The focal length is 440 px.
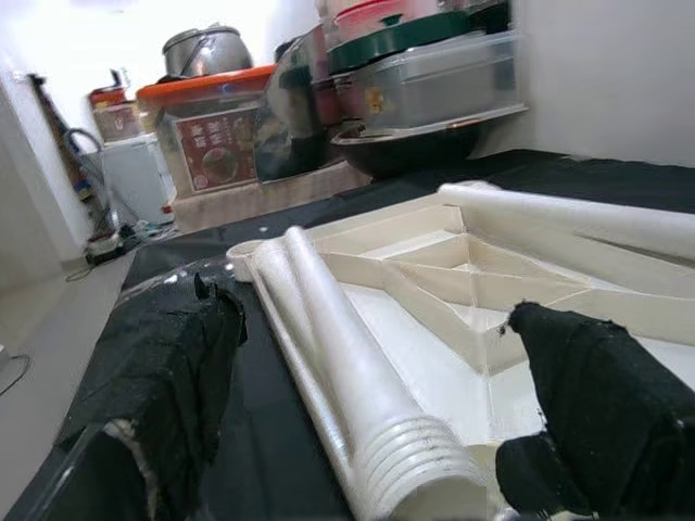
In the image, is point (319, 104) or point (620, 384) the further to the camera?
point (319, 104)

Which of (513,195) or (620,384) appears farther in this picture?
(513,195)

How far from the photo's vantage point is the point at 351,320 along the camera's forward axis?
0.307m

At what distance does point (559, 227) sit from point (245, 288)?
355mm

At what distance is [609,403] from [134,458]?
7.2 cm

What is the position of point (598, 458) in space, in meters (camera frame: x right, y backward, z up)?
(0.040, -0.074, -0.033)

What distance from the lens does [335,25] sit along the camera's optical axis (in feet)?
3.805

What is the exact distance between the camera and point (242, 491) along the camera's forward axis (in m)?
0.264

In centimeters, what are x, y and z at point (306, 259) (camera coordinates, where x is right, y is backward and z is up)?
(-4.7, -43.4, 0.0)

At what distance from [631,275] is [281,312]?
30.5cm

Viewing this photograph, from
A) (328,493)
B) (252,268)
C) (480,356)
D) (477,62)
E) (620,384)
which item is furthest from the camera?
(477,62)

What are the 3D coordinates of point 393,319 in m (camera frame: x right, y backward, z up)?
(0.035, -0.401, -0.054)

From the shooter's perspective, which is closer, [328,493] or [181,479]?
[181,479]

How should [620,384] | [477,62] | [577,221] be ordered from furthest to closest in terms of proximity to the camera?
1. [477,62]
2. [577,221]
3. [620,384]

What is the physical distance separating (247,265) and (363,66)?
1.910 ft

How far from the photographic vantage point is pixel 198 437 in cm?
7.7

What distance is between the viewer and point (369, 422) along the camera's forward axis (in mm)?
199

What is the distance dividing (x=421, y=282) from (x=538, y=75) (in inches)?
25.56

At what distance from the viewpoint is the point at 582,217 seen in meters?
0.418

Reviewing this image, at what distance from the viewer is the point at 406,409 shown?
205mm

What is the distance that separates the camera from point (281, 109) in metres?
1.163

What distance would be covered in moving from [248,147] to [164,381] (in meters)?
1.156

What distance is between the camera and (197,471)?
0.252 feet
